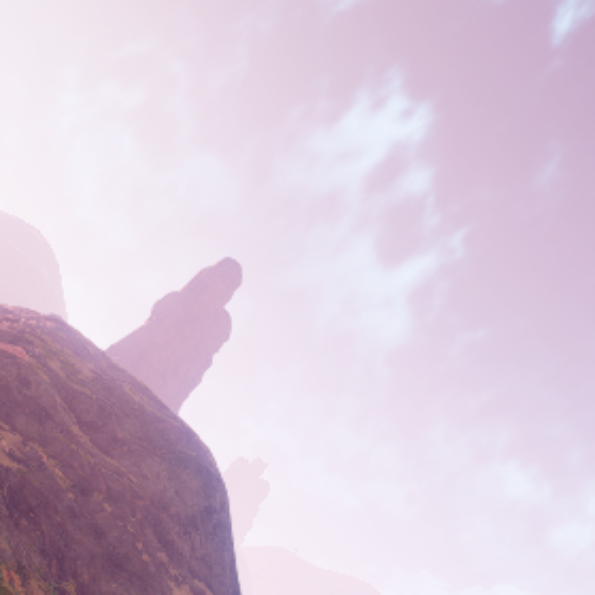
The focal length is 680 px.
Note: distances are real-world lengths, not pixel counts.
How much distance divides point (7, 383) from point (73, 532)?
1205 cm

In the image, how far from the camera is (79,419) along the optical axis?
49.6m

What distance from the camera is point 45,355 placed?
52.4 m

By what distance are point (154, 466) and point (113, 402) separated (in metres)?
7.41

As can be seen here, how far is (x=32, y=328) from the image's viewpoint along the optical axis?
5973 centimetres

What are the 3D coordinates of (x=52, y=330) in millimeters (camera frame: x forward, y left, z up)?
(63823, 24221, -3273)

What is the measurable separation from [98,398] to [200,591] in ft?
59.0

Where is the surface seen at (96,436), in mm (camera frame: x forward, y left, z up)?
(49570, 15553, -10759)

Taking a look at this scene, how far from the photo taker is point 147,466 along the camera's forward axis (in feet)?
168

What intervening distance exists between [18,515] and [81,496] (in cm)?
762

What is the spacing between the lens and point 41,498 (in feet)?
117

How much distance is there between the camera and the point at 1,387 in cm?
4192

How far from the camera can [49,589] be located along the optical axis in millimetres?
31022

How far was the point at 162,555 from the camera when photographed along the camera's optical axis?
44006 mm

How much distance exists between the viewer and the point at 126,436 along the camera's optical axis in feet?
172

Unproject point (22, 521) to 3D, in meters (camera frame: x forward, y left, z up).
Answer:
(32.68, 14.57, -11.85)
